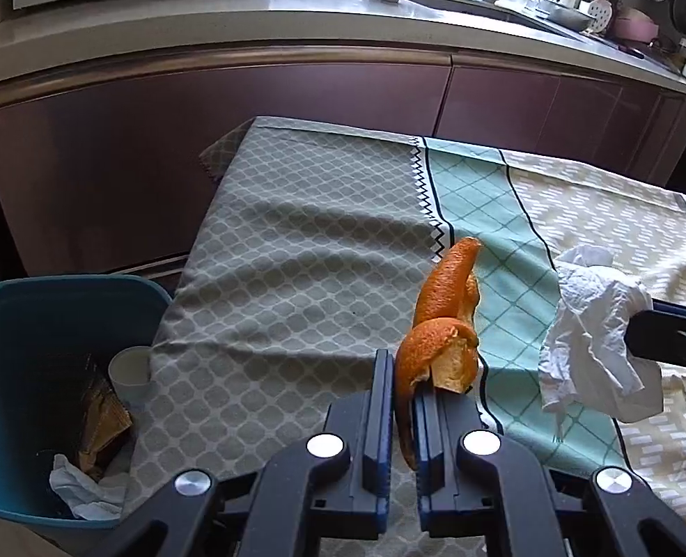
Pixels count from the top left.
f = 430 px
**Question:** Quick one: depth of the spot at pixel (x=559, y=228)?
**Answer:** 13.5 inches

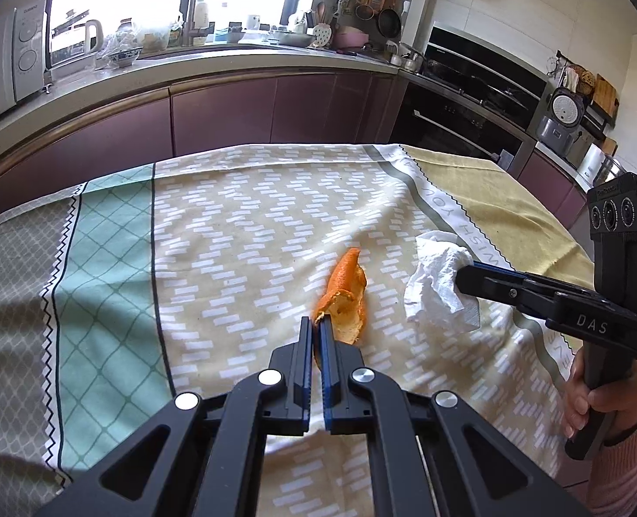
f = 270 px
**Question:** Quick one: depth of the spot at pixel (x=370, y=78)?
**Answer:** 43.0 inches

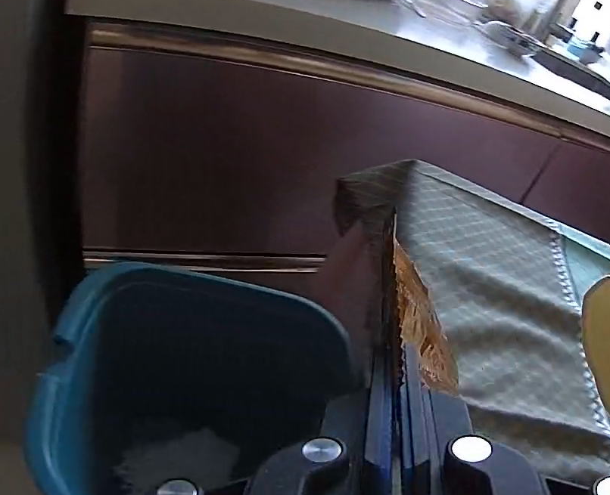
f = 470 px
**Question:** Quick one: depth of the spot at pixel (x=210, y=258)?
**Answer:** 27.1 inches

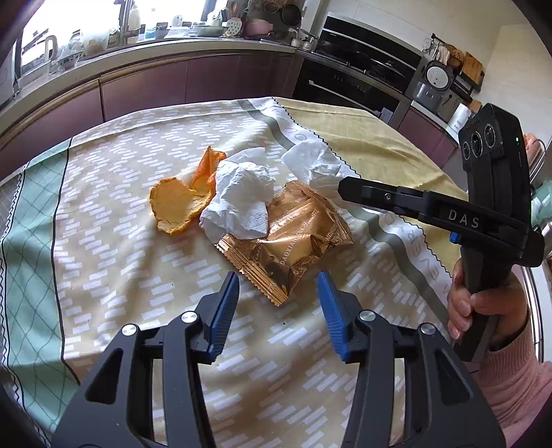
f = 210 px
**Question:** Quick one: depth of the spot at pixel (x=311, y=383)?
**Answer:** 4.0 inches

